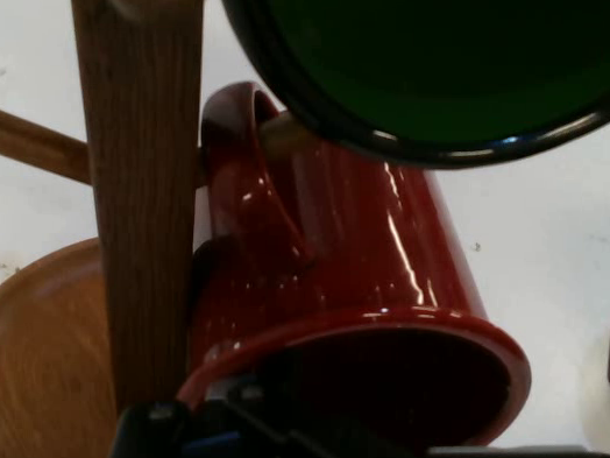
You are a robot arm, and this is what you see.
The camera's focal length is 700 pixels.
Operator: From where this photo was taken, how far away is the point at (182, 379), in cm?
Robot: 24.1
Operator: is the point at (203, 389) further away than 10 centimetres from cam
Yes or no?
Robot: yes
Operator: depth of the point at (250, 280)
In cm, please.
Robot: 18.2
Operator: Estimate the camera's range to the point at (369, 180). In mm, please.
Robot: 192
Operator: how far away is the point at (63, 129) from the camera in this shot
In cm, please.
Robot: 37.3
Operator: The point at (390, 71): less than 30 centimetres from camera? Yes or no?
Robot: yes
